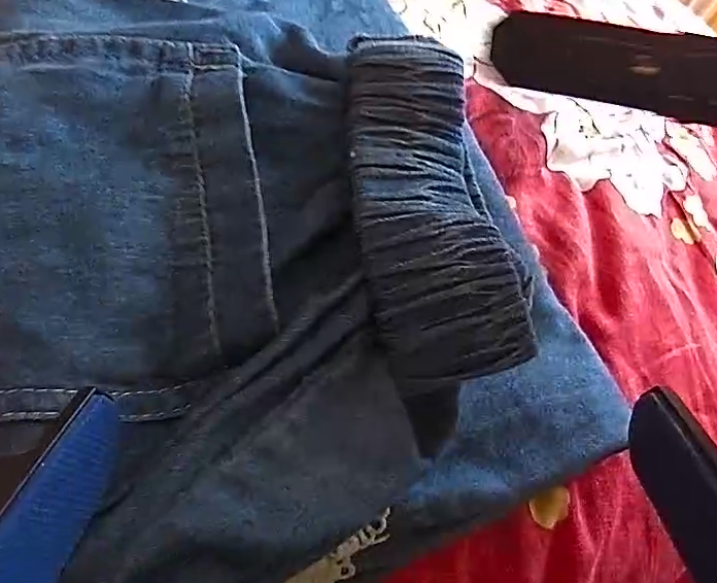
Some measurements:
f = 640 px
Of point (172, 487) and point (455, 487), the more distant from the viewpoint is point (455, 487).
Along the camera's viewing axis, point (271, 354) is 131 mm out.
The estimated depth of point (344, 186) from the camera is 157 mm.
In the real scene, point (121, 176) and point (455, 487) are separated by 115 mm, point to point.
